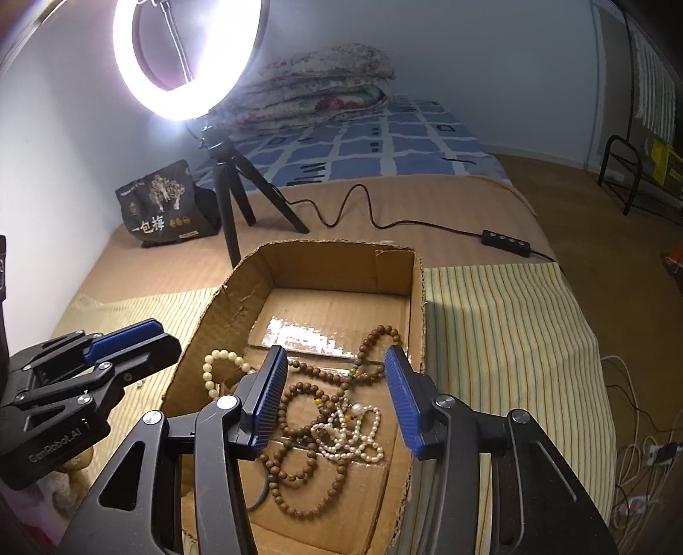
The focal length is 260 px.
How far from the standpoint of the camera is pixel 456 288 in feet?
0.83

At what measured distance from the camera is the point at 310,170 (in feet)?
1.86

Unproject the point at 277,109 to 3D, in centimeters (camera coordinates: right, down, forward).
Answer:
(-23.3, -69.5, 86.4)

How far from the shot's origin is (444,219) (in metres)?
0.34

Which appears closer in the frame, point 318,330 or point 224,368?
point 224,368

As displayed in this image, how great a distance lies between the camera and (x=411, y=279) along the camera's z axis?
23.8cm

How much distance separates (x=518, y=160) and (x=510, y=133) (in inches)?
6.77

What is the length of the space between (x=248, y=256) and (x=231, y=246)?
8.7 cm

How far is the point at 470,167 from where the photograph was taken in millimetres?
465

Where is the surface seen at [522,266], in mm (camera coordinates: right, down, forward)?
(221, -21, 254)

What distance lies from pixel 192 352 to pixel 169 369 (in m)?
0.10

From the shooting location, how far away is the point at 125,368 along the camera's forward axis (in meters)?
0.09

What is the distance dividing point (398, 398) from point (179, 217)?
17.79 inches

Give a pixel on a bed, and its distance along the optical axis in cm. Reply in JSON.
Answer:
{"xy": [427, 192], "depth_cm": 39.4}

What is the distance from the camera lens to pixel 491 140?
1188 mm

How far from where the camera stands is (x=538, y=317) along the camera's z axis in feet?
0.67

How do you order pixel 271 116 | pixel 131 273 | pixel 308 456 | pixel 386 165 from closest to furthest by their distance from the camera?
1. pixel 308 456
2. pixel 131 273
3. pixel 386 165
4. pixel 271 116

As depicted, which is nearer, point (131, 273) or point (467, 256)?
point (467, 256)
